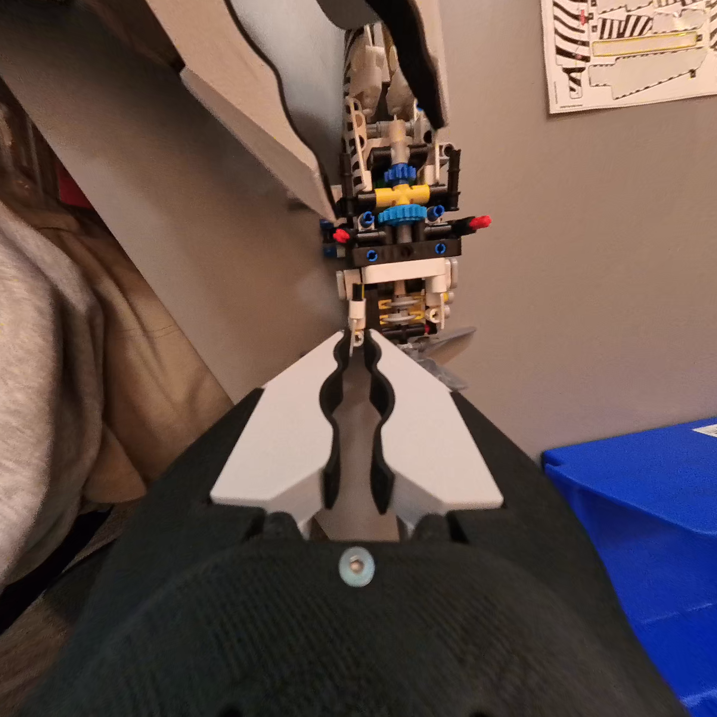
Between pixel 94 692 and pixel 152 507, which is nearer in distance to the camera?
pixel 94 692

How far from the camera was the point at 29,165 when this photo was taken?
228 mm

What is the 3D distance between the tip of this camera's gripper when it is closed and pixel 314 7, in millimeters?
182

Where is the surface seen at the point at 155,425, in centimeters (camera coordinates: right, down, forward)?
(-18.4, 6.1, 27.2)

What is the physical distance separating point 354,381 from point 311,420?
0.12 meters

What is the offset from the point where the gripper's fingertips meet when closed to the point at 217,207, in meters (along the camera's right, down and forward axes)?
(-0.083, -0.075, 0.025)

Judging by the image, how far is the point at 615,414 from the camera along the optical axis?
235 millimetres

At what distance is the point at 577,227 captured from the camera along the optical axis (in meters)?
0.21

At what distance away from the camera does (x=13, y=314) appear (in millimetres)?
178

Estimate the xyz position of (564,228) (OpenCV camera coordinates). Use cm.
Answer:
(14.1, -8.9, 20.6)

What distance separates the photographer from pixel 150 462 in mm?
285

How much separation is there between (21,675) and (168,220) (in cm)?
165.1

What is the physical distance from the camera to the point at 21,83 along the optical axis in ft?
0.51

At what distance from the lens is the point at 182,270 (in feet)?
0.59

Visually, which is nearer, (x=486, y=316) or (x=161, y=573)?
(x=161, y=573)

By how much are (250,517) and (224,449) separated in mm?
21

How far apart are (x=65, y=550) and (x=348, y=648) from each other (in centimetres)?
43.2

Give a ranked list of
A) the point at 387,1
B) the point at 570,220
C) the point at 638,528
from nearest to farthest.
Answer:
1. the point at 387,1
2. the point at 570,220
3. the point at 638,528

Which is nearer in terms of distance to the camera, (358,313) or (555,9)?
(358,313)

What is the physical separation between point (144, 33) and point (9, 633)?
1.64m

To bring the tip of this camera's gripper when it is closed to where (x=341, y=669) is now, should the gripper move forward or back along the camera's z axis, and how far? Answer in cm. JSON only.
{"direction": "back", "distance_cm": 11.3}

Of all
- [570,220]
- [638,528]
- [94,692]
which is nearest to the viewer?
[94,692]

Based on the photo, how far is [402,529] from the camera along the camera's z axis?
8.62 inches

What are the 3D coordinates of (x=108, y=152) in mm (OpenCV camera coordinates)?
(-138, -113, 166)

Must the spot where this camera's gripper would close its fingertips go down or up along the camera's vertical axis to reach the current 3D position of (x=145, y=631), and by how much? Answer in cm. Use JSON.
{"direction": "down", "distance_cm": 5.3}

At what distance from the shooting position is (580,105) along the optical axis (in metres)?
0.19

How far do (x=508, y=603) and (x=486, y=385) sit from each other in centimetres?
18.6
